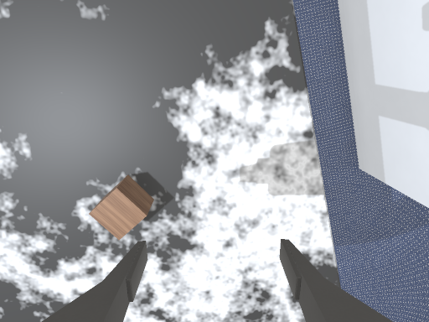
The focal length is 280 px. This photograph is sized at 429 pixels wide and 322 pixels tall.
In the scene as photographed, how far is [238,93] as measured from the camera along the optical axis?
0.801ft

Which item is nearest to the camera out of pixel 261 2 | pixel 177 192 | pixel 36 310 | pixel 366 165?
pixel 261 2

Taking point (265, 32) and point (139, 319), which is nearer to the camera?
point (265, 32)

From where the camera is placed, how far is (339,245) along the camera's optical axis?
990 mm

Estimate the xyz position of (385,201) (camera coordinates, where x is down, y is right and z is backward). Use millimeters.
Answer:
(138, 579, -948)

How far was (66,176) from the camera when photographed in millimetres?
261

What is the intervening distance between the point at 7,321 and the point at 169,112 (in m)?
0.292

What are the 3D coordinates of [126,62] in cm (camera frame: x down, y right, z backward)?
(-8.3, -7.4, -23.5)

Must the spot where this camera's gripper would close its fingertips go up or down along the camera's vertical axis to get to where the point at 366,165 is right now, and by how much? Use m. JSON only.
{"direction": "up", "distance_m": 0.036}

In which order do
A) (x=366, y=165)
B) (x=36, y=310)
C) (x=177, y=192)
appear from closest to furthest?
(x=177, y=192), (x=36, y=310), (x=366, y=165)

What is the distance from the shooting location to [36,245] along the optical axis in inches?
11.01

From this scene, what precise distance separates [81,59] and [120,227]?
0.146 metres

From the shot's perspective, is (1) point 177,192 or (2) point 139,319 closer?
(1) point 177,192

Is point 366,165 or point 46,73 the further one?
point 366,165

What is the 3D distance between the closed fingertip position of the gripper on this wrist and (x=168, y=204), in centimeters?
12.1

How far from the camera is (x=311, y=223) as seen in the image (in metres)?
0.281

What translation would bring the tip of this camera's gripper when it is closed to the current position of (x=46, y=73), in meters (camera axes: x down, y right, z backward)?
(-0.124, -0.141, -0.077)

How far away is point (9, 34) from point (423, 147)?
0.716 m

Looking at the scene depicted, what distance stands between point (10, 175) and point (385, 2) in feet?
2.411

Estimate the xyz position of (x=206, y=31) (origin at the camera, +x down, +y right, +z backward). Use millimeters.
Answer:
(-107, -7, -230)

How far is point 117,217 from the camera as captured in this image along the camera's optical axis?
23.6cm

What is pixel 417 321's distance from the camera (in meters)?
1.092

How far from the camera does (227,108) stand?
0.812ft

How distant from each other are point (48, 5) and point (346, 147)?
87.4cm

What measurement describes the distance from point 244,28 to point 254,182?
13.5 cm

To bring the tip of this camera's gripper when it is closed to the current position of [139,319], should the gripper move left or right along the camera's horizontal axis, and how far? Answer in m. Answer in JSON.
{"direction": "left", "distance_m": 0.082}

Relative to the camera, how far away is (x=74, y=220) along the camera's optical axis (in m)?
0.273
